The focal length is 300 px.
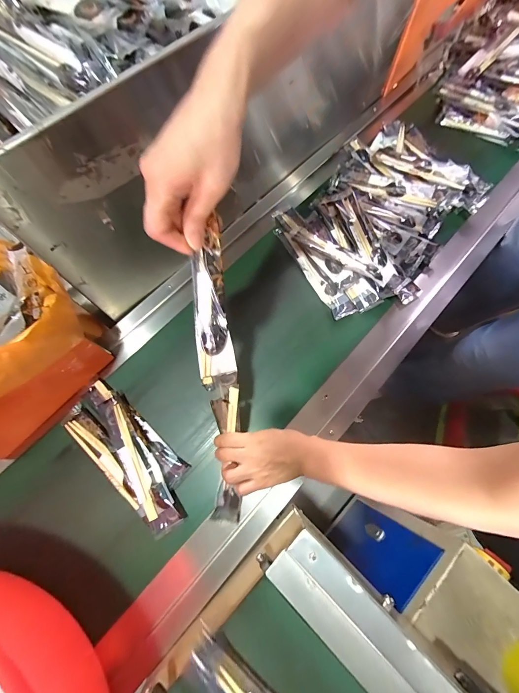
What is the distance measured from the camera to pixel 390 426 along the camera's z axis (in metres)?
1.044

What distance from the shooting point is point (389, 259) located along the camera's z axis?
592mm

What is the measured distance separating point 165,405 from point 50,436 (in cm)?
19.8

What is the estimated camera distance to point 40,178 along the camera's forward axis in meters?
0.325

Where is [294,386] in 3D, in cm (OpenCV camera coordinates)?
(6.4, 7.5, 55.0)

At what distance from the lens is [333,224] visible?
63.1 cm

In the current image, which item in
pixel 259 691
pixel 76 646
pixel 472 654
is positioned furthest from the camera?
pixel 472 654

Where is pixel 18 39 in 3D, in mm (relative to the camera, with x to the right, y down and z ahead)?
(-284, -363, 350)

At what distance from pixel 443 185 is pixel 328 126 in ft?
1.054

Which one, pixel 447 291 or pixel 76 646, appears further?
pixel 447 291

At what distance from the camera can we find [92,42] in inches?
13.57

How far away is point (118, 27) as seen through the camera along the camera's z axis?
0.361 meters

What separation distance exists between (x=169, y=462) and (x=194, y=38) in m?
0.570

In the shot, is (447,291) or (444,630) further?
(447,291)

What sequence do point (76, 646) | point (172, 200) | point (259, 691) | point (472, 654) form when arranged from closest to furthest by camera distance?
point (172, 200) → point (259, 691) → point (76, 646) → point (472, 654)

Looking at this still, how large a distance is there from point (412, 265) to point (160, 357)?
53.4cm

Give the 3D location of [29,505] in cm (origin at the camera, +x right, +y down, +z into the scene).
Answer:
(-36.2, 25.1, 46.6)

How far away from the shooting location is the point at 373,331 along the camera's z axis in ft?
1.868

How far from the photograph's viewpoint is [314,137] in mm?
738

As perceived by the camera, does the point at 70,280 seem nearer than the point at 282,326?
Yes

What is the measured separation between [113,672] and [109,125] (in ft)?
2.306

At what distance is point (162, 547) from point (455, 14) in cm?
145.7

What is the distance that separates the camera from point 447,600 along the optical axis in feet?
1.458
